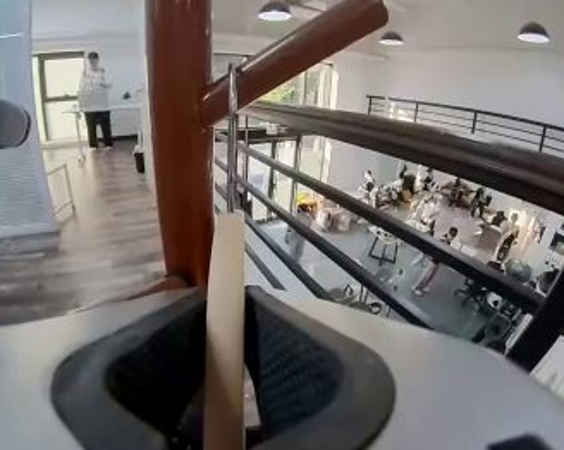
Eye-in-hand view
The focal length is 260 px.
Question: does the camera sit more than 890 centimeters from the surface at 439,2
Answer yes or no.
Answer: no

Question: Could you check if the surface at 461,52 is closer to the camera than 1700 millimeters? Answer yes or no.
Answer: no

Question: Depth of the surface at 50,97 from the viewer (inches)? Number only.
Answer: 116.4

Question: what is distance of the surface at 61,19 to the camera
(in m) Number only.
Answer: 2.197

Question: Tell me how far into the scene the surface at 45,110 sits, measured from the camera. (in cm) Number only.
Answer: 300.6

